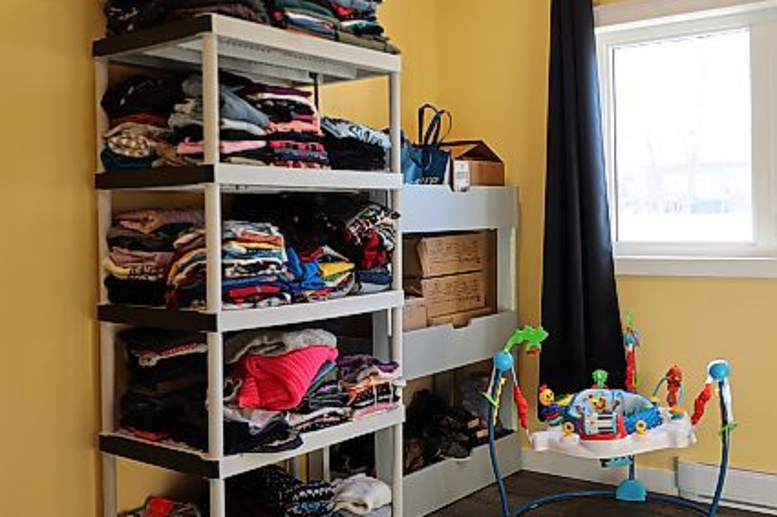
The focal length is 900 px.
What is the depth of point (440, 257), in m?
3.46
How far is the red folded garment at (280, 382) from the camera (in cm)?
249.0
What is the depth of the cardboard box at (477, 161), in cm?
366.8
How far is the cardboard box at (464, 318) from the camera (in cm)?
352.0
